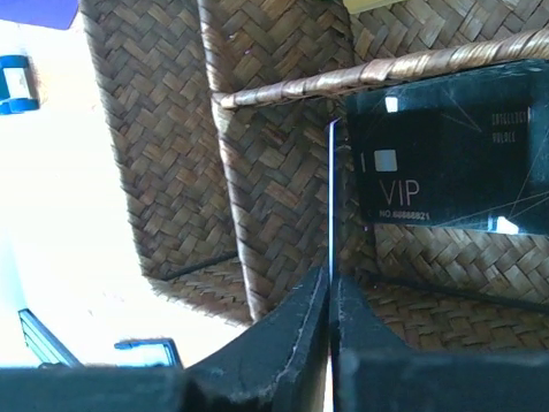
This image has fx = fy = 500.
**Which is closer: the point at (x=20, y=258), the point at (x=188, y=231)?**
The point at (x=188, y=231).

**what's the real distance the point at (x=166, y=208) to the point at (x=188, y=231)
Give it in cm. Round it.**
About 2 cm.

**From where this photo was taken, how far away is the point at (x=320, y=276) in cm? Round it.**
About 14 cm.

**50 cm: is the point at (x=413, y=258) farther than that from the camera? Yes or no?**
No.

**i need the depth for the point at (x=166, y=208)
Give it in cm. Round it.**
About 30 cm.

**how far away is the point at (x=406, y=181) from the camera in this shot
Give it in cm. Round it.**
About 19 cm.

